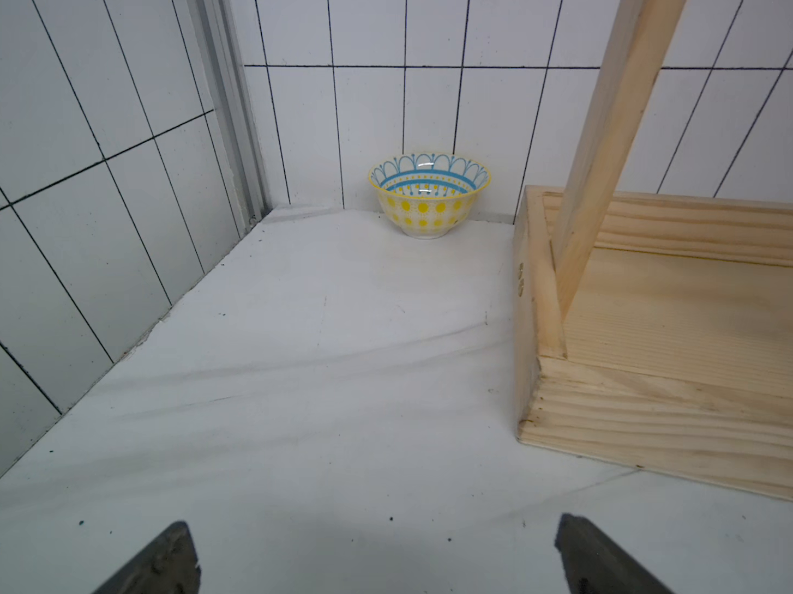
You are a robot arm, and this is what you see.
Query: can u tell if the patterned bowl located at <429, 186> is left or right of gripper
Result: right
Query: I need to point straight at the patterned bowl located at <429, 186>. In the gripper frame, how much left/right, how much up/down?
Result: right: 6.5 cm and up: 3.5 cm
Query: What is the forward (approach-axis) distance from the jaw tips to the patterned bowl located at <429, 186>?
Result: about 35.0 cm
